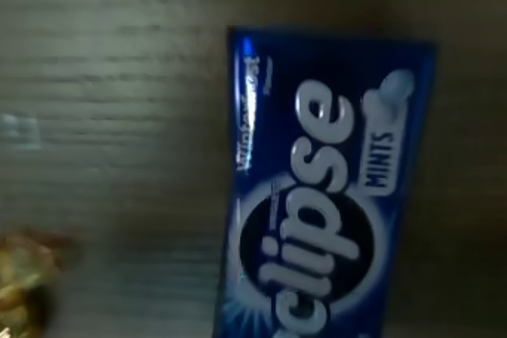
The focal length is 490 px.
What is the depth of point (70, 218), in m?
0.119
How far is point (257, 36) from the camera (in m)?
0.085
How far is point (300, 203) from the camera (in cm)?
9.0
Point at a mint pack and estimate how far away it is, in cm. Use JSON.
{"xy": [329, 209], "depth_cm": 9.0}
